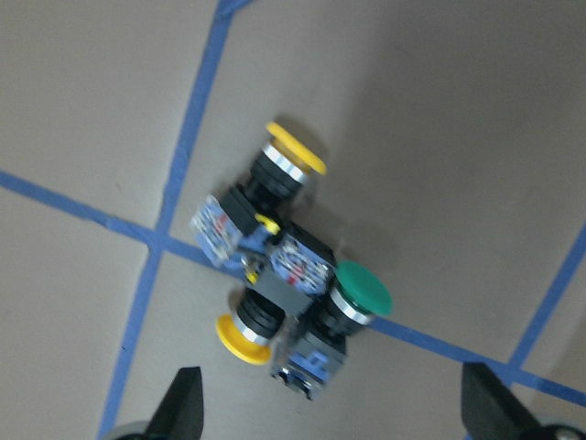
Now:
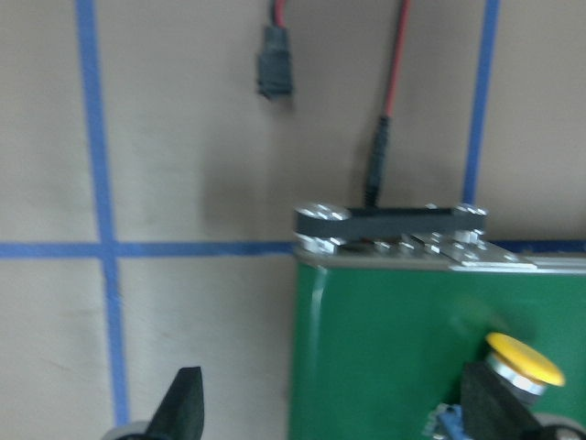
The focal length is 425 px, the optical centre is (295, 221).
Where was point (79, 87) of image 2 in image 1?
[569, 239]
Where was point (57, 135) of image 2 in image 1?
[526, 269]
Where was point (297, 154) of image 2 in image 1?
out of view
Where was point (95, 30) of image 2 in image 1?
out of view
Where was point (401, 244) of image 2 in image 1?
out of view
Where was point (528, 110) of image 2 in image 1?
out of view
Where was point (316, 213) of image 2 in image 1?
out of view
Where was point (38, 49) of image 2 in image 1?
[556, 199]
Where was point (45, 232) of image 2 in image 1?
[467, 339]
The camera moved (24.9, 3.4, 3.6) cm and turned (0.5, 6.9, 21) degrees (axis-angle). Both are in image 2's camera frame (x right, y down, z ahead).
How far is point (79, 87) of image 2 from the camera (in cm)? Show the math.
In image 1: (569, 239)
Lens distortion: small
Corrected for the turn = (569, 239) rotated by (-0.5, -6.9, -21) degrees = (492, 157)
Disparity in x = 492 - 79 = 413 px
Pixels from centre = 492 - 295 = 197 px
Depth = (focal length * move right - pixels from centre * move ahead) / disparity = (425 * 24.9 - 197 * 3.6) / 413 = (10582.5 - 709.2) / 413 = 9873.3 / 413 = 23.9 cm
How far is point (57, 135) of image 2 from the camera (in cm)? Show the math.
In image 1: (526, 269)
Lens distortion: small
Corrected for the turn = (526, 269) rotated by (-0.5, -6.9, -21) degrees = (467, 198)
Disparity in x = 467 - 57 = 410 px
Pixels from centre = 467 - 295 = 172 px
Depth = (focal length * move right - pixels from centre * move ahead) / disparity = (425 * 24.9 - 172 * 3.6) / 410 = (10582.5 - 619.2) / 410 = 9963.3 / 410 = 24.3 cm
